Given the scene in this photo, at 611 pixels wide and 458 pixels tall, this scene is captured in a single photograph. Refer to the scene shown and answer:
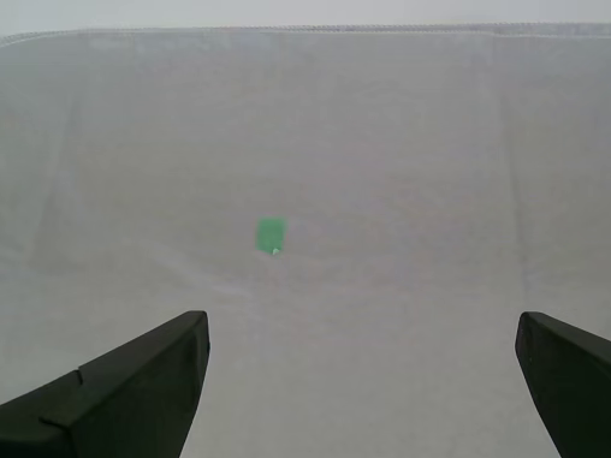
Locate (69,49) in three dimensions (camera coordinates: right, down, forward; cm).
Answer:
(-21.1, -16.0, 43.3)

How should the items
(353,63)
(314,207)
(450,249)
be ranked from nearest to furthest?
1. (450,249)
2. (314,207)
3. (353,63)

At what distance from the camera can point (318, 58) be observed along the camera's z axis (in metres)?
0.41

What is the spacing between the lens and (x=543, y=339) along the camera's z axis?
0.09 m

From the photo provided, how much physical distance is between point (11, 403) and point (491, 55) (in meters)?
0.43

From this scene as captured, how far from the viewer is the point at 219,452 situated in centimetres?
27.3

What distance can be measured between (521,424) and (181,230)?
0.846 feet

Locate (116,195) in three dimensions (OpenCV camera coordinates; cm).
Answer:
(-14.3, -2.5, 36.0)

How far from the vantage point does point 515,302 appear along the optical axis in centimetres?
30.3

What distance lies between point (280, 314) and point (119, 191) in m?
0.16

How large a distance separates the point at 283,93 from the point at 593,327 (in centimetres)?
28.7

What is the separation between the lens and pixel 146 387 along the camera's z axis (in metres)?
0.07

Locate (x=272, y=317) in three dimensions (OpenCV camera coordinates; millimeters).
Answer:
(-22, 59, 309)

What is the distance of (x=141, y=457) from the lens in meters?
0.07

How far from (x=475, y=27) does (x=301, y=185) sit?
22.0cm

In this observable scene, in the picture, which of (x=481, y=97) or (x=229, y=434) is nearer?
(x=229, y=434)

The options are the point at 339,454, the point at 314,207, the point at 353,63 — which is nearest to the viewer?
the point at 339,454

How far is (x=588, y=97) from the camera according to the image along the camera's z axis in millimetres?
376

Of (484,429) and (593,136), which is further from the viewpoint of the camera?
(593,136)

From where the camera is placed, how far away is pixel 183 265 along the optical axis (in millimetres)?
330

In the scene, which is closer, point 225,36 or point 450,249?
point 450,249

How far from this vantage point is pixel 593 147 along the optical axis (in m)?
0.35

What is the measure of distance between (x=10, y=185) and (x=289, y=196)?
218 millimetres
